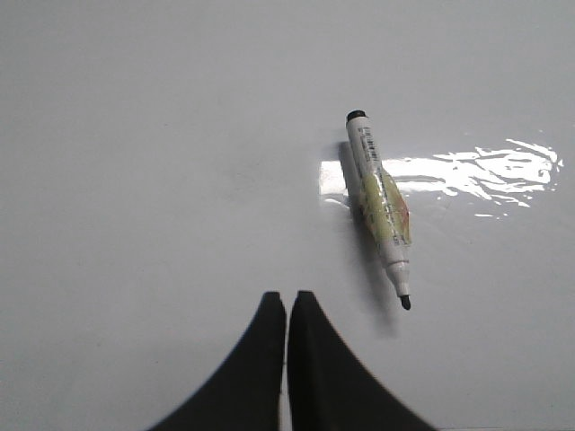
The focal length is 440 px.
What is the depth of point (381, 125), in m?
0.322
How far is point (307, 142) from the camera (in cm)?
31.5
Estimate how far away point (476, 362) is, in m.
0.254
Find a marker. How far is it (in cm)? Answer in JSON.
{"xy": [382, 206], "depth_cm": 26.4}
